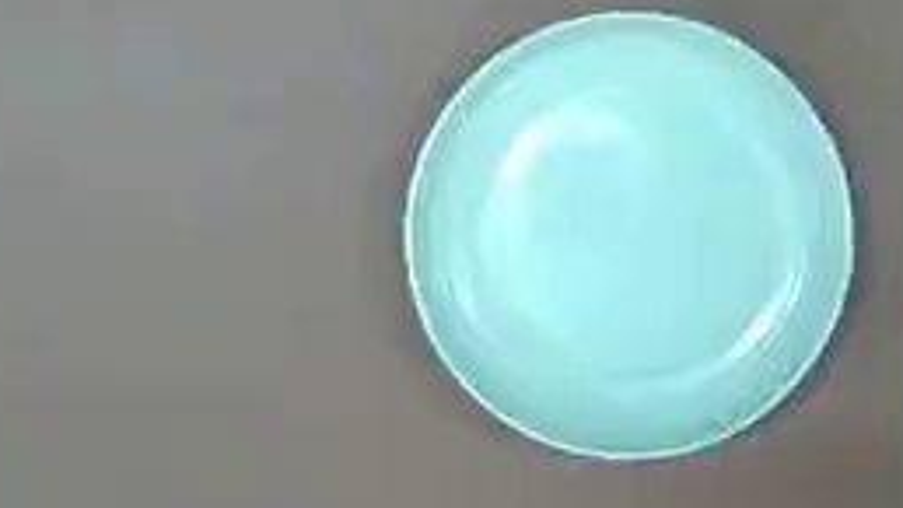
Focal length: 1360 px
(1) Distance of the green plate @ (x=628, y=194) from the lens?
Solution: ~619 millimeters
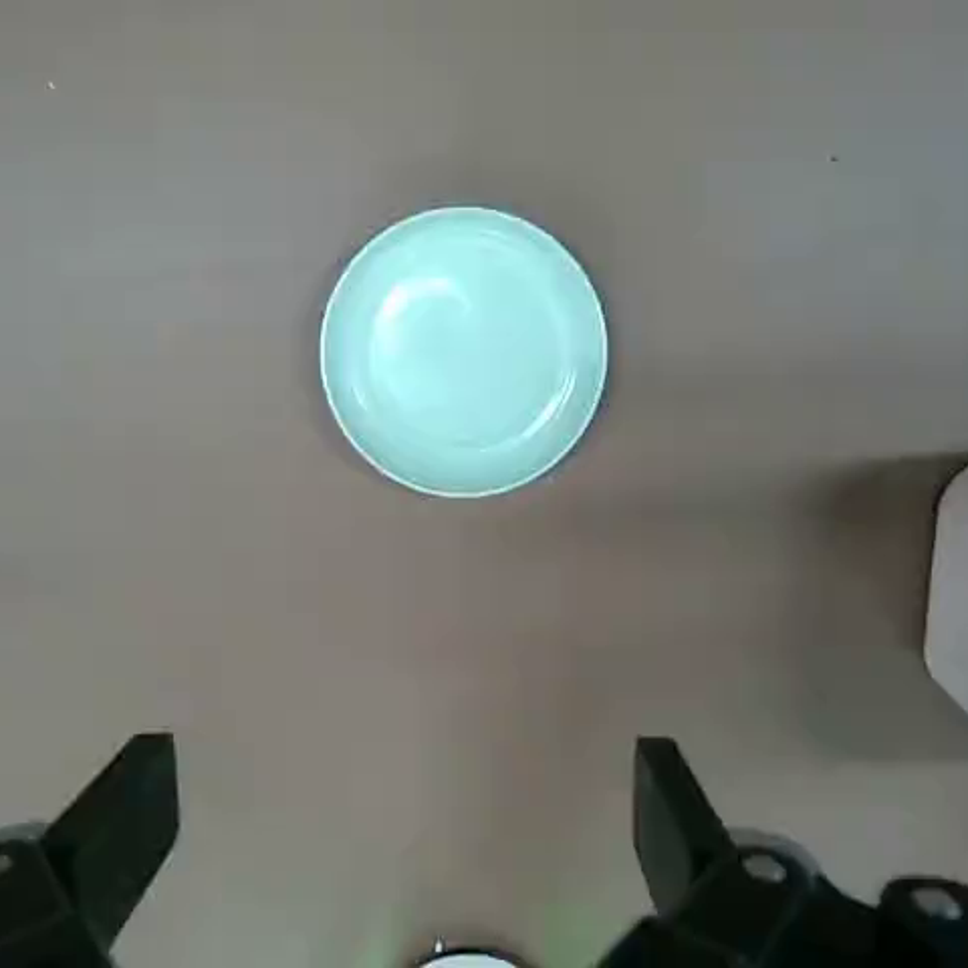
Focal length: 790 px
(2) Distance of the plate @ (x=462, y=323) from the lens?
Solution: ~554 millimeters
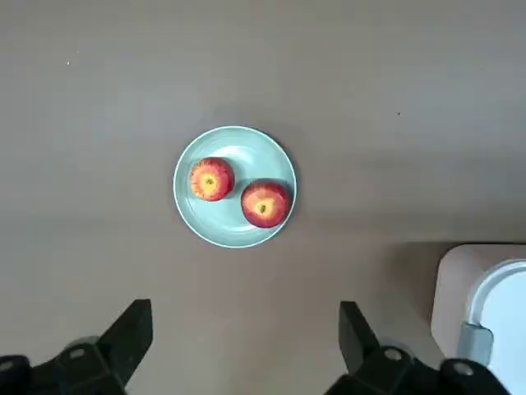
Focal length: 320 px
(3) Distance of the apple @ (x=212, y=173) from the lens?
Solution: ~472 millimeters
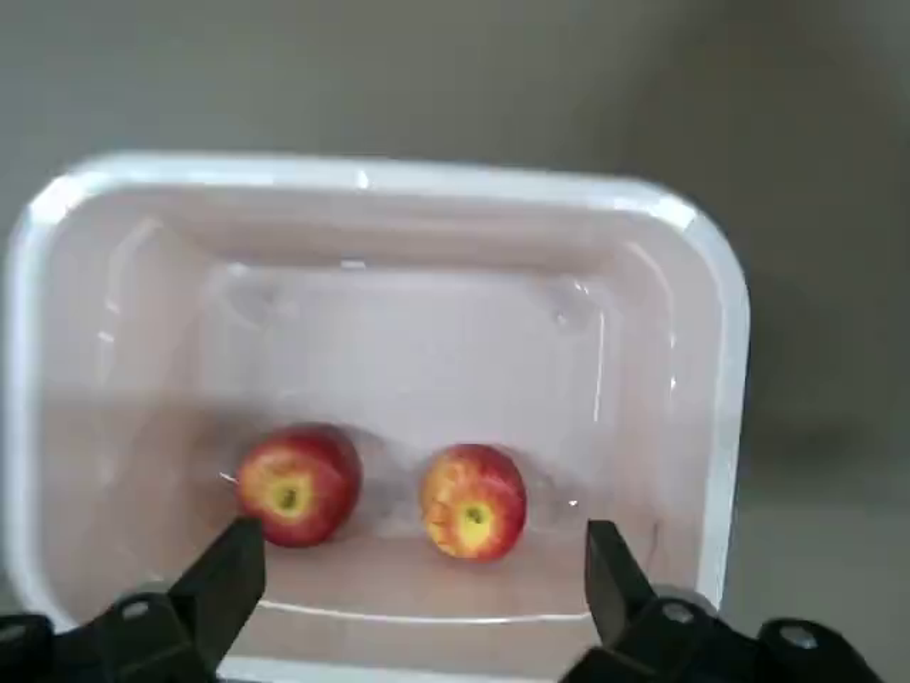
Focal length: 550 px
(4) Distance of the apple @ (x=472, y=491) from the lens?
Solution: ~325 millimeters
